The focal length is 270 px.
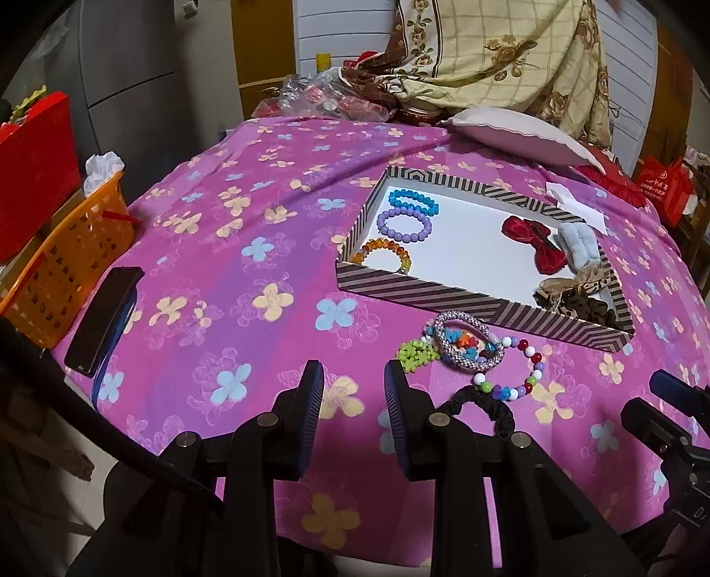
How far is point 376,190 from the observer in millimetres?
329

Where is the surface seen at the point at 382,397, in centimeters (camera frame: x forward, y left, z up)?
(19.5, -2.0, -7.5)

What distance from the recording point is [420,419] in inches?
3.09

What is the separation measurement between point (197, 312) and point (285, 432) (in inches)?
8.74

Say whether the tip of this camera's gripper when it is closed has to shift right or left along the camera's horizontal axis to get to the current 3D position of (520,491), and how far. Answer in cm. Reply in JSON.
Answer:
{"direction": "right", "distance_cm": 4.1}

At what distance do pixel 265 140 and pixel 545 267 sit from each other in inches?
25.57

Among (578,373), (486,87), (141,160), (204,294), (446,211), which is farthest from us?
(141,160)

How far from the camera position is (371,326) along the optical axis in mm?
237

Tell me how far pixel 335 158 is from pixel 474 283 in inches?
14.99

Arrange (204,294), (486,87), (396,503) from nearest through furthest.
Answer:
(396,503) → (204,294) → (486,87)

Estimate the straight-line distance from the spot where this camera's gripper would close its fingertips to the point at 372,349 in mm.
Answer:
93

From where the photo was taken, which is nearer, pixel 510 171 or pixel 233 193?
pixel 233 193

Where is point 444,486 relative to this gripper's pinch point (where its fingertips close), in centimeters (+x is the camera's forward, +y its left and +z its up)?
(-8.0, -2.1, -1.0)

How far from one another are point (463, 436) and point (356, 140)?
2.117 feet

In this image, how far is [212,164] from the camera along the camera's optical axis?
19.86 inches

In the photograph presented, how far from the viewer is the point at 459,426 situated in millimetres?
71

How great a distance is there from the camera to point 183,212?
382mm

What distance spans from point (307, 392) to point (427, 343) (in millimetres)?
142

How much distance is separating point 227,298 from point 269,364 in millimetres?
93

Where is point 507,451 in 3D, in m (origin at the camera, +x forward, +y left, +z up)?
(0.060, -0.044, -0.044)

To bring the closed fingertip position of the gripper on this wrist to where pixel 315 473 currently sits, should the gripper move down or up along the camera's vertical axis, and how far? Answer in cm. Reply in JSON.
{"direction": "down", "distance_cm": 8.4}

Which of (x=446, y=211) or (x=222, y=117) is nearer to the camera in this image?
(x=446, y=211)

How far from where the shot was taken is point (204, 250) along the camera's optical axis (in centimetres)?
30.3

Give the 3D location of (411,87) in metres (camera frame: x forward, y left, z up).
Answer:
(0.712, -0.189, 0.719)

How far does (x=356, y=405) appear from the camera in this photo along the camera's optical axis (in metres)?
0.192

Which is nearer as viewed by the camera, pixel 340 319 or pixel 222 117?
pixel 340 319

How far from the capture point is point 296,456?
2.75 inches
